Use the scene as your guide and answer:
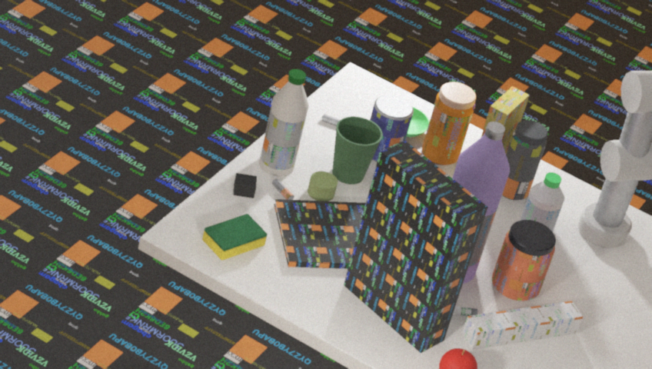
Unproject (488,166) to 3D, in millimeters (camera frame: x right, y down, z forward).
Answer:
(268, -30, 3021)

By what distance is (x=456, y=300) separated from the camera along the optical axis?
2.991 meters

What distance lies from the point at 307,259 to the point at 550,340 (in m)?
0.433

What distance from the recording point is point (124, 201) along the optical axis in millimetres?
4300

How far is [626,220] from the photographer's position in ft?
10.986

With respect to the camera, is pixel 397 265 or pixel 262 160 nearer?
pixel 397 265

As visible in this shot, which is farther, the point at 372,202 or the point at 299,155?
the point at 299,155

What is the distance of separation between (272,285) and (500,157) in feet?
1.434

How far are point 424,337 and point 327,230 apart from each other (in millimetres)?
305

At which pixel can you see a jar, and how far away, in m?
(524, 158), 3.319 m

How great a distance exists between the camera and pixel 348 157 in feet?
10.760

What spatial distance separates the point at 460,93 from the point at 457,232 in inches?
22.08

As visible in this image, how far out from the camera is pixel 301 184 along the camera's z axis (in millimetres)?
3300

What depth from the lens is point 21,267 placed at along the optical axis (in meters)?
4.058

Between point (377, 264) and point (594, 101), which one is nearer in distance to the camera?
point (377, 264)

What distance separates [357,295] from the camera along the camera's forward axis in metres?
3.088

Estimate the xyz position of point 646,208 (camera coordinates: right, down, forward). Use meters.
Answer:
(0.818, 0.062, 4.683)

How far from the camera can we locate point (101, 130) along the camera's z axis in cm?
449.1
